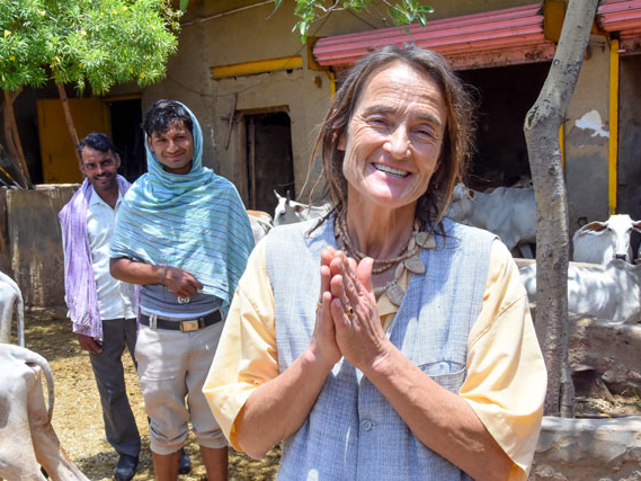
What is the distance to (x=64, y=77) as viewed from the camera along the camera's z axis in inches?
255

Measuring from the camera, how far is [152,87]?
10.8 m

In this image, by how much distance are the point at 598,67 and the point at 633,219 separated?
1684mm

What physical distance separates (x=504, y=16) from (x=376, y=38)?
1.49 m

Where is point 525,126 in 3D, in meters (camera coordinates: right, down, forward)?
(0.97, -0.54, 3.18)

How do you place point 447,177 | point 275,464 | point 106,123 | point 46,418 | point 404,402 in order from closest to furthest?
point 404,402 → point 447,177 → point 46,418 → point 275,464 → point 106,123

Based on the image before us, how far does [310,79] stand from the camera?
879cm

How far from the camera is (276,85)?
9210 mm

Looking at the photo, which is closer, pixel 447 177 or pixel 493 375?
pixel 493 375

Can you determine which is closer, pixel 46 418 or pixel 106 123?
pixel 46 418

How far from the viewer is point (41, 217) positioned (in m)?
7.59

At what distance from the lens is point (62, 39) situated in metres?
6.20

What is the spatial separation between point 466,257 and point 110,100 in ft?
37.8

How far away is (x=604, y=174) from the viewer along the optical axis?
6699 millimetres

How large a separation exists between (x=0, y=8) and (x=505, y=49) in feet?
15.9

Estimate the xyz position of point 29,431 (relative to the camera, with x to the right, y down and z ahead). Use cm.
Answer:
(-133, 88, 303)

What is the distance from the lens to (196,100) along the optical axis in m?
10.3

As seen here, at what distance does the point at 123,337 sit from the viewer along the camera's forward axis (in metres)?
3.98

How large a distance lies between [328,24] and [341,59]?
0.95 metres

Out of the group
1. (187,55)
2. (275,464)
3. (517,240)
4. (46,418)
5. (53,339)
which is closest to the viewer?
(46,418)

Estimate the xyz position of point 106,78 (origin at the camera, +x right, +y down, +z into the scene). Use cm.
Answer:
(-211, -160, 654)

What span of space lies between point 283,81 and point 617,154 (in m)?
4.46
